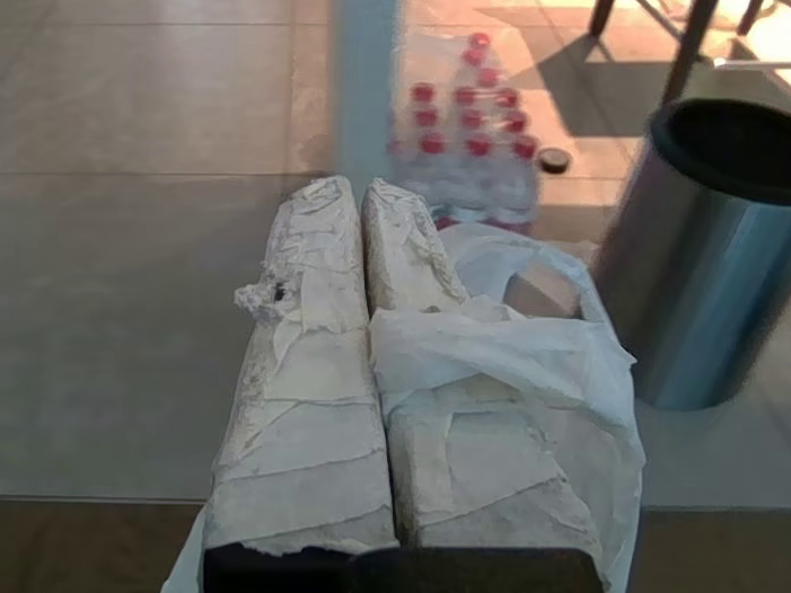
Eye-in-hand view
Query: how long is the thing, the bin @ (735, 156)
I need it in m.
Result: 0.323 meters
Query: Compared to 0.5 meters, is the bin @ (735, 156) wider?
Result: no
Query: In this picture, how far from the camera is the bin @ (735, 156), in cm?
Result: 85.5 centimeters
